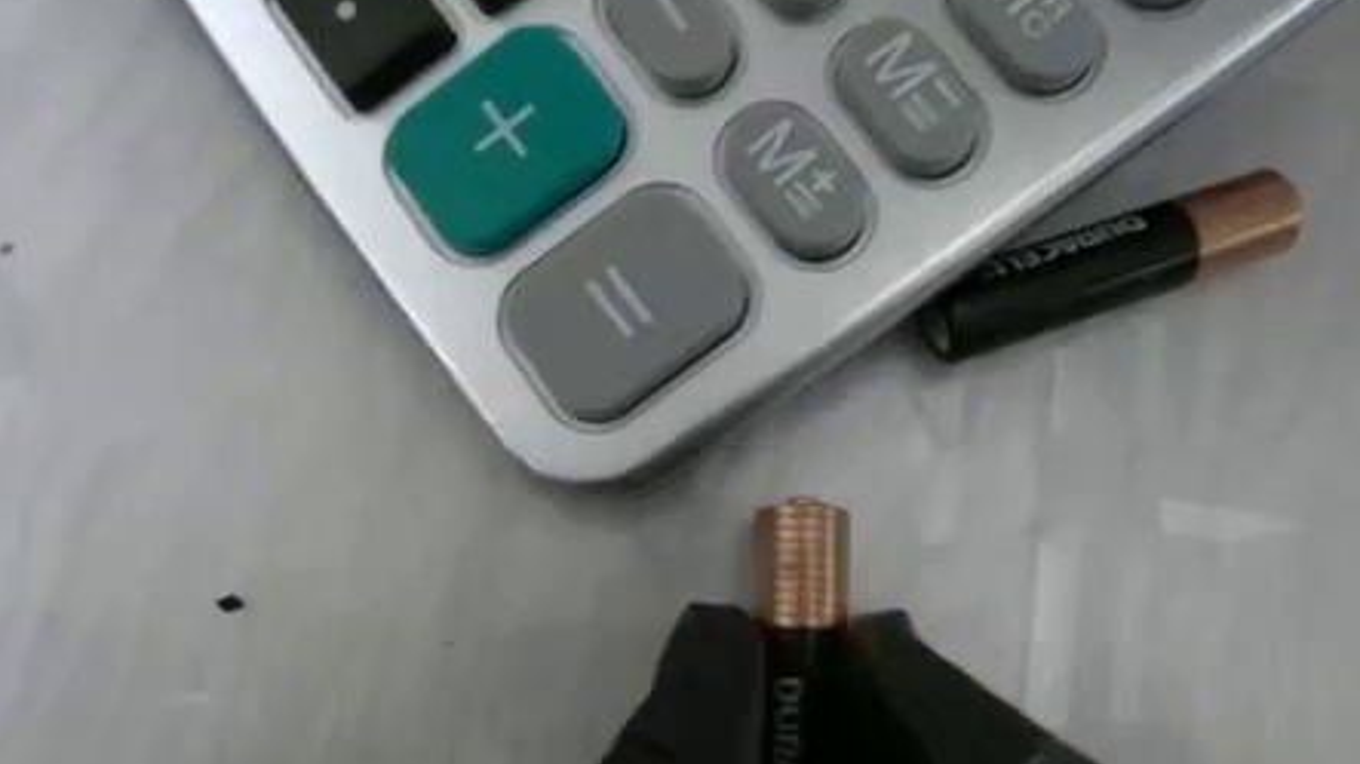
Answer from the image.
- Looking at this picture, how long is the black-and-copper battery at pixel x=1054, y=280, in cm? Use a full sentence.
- Measured along its longest side, the black-and-copper battery at pixel x=1054, y=280 is about 4.5 cm.
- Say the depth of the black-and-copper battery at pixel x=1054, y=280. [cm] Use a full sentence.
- The camera sees the black-and-copper battery at pixel x=1054, y=280 at a depth of 10.7 cm.
